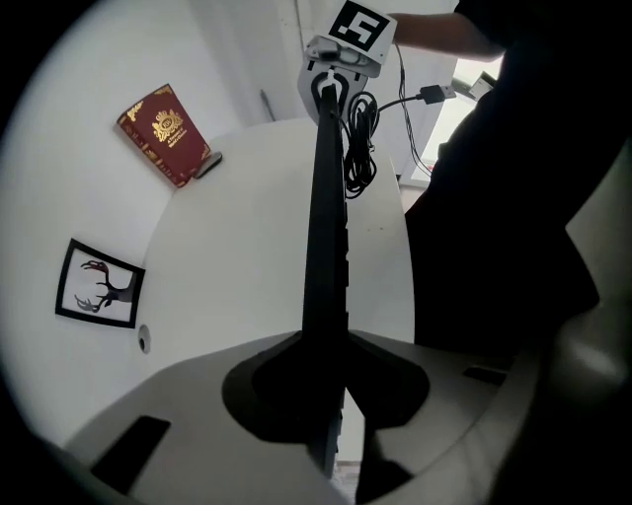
What's the z-distance of pixel (374,318) from the camera?
(A) 9.9 centimetres
(B) 18.3 centimetres
(B)

Is pixel (385,260) less than 8.5 centimetres from the camera?
(A) No
(B) Yes
(A)

camera-to-pixel (402,145) minus camera-to-pixel (189,289)?
(A) 142.9 centimetres
(B) 14.0 centimetres
(C) 65.9 centimetres
(D) 30.4 centimetres
(C)

For my depth test, please say which of pixel (186,227) and pixel (294,148) is the farther object.
(A) pixel (186,227)
(B) pixel (294,148)
(B)

Between pixel (402,145) and pixel (189,289), how far is it?
(A) 83.6 centimetres
(B) 141.1 centimetres
(B)

camera to pixel (358,203) distance pls
(A) 24.6 centimetres
(B) 15.7 centimetres
(A)

